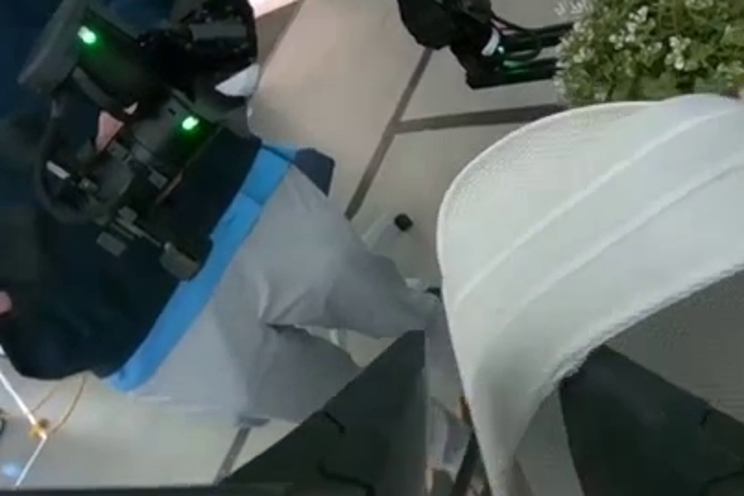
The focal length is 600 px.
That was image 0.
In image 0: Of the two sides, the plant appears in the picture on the right.
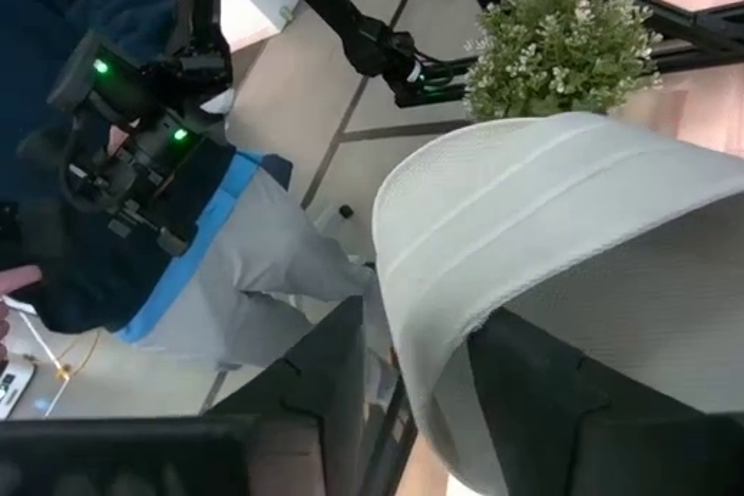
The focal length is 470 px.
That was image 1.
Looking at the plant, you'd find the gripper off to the left in this shot.
